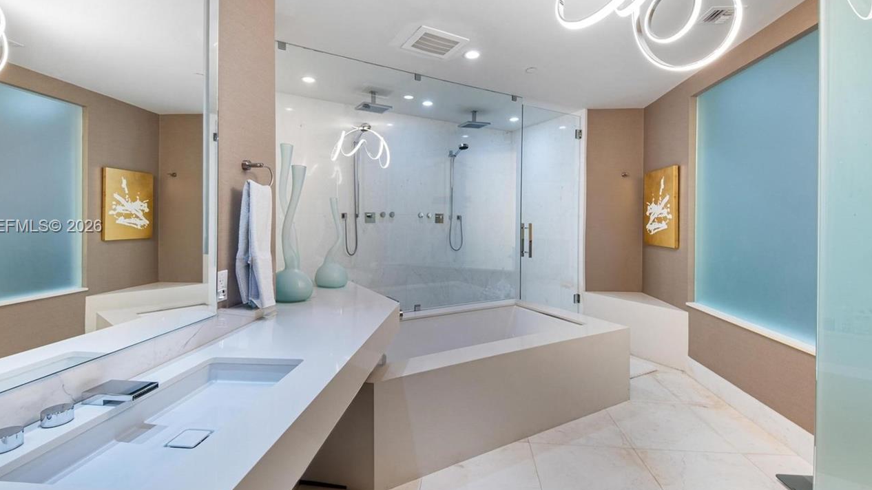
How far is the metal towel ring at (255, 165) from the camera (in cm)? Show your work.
Edges: (240, 162), (274, 177)
True size ≈ 16.1 cm
Size in the image = √((274 − 240)² + (177 − 162)²) = 37 px
Focal length ≈ 370 px
Depth = focal length × true size ÷ size in the image = 370 × 16.1 ÷ 37 = 161.0 cm
